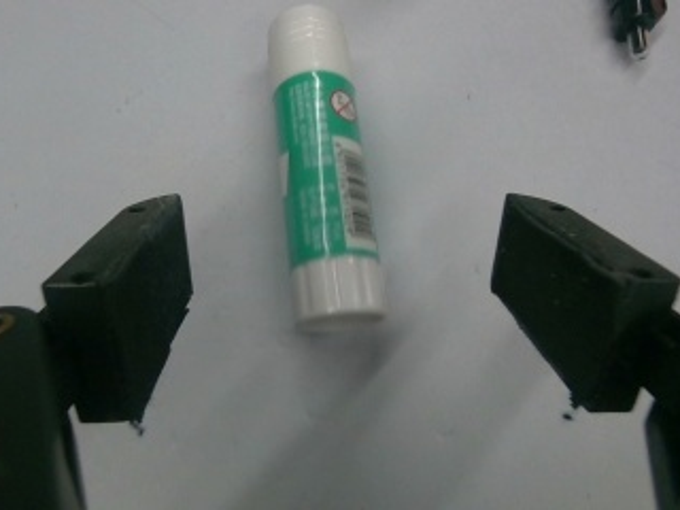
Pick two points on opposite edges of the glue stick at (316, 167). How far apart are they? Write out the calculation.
Real size ≈ 2.3 cm
Endpoints: (282, 171), (362, 163)
Size in pixels = √((362 - 282)² + (171 - 163)²) = 80 px
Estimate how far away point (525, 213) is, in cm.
9.7
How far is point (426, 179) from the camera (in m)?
0.149
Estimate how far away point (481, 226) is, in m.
0.143
